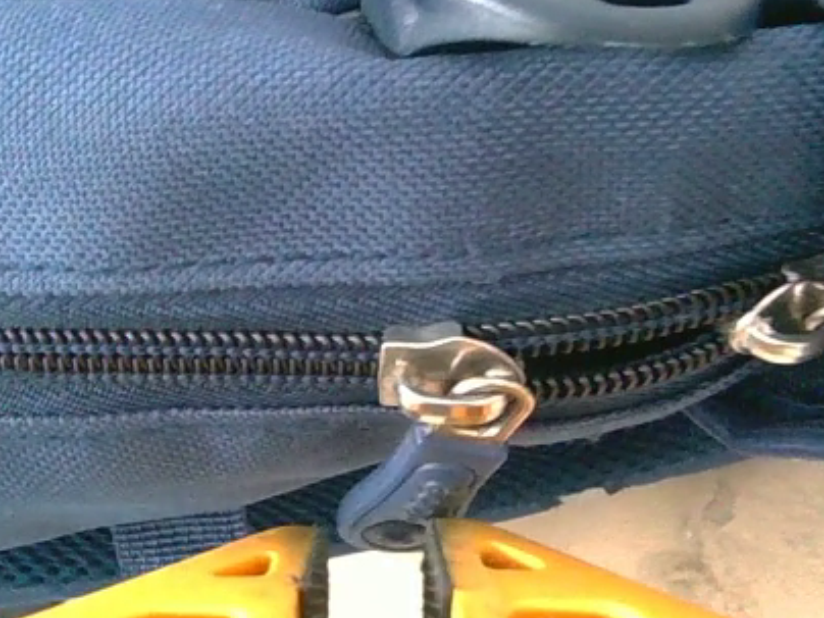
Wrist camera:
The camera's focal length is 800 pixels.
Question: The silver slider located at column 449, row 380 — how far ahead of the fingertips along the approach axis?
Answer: 7 millimeters ahead.

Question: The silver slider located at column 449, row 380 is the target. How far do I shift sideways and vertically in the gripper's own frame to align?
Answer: The gripper should go 7 millimeters to the right and 22 millimeters up.

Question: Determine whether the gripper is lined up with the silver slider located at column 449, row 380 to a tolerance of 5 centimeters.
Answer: yep

